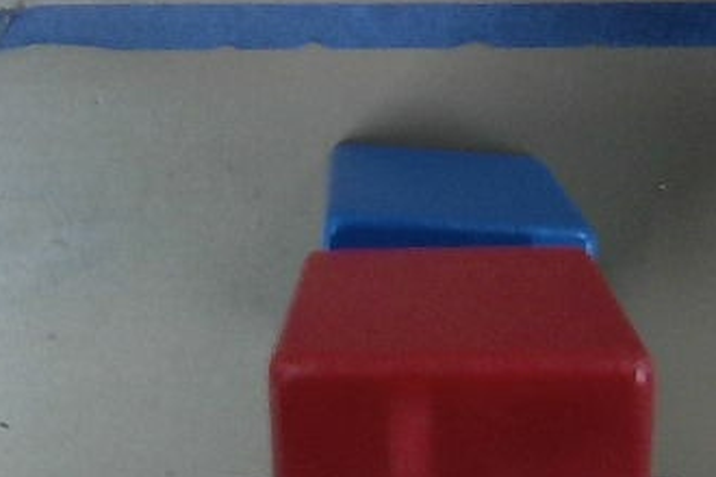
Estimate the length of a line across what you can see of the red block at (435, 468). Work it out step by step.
Physical size ≈ 4.8 cm
Edges: (276, 468), (649, 468)
Apparent size = 649 - 276 = 373 px
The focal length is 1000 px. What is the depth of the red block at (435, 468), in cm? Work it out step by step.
Distance from the camera = focal length · physical size / apparent size = 1000 · 4.8 / 373 = 12.9 cm
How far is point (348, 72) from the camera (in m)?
0.221
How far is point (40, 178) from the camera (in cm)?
22.5
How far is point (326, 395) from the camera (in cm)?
12.5
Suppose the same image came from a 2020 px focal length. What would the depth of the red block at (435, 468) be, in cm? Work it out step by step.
Distance from the camera = focal length · physical size / apparent size = 2020 · 4.8 / 373 = 26.0 cm
